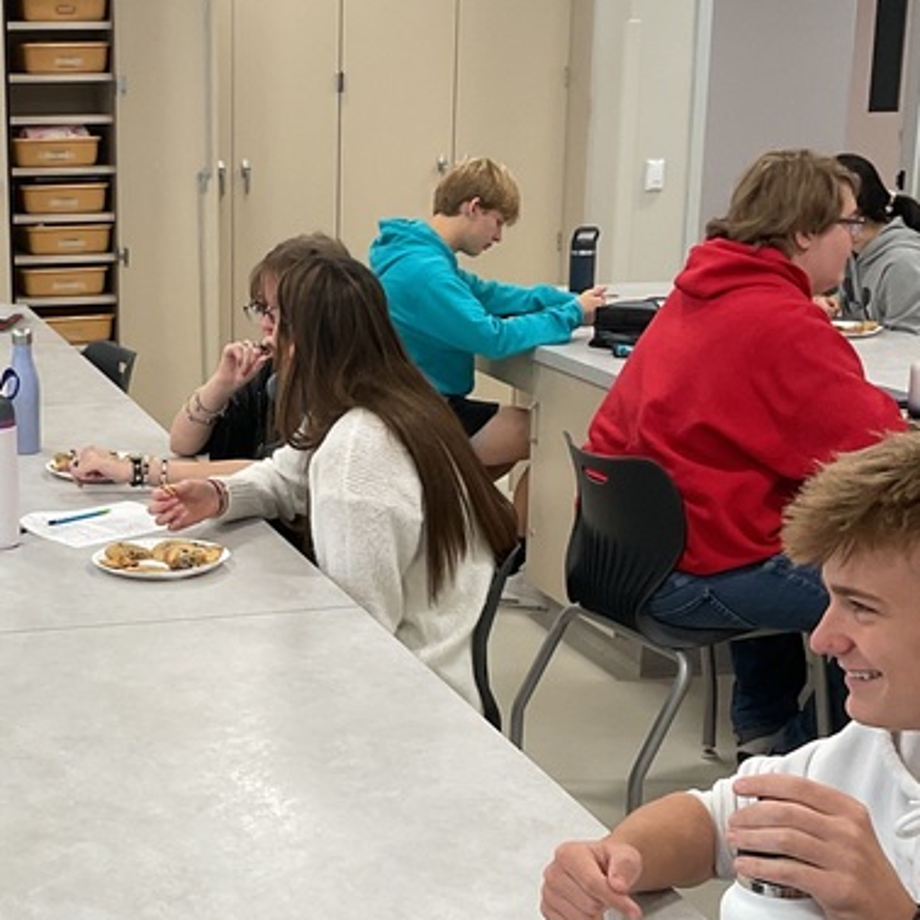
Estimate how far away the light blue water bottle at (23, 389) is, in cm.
414.1
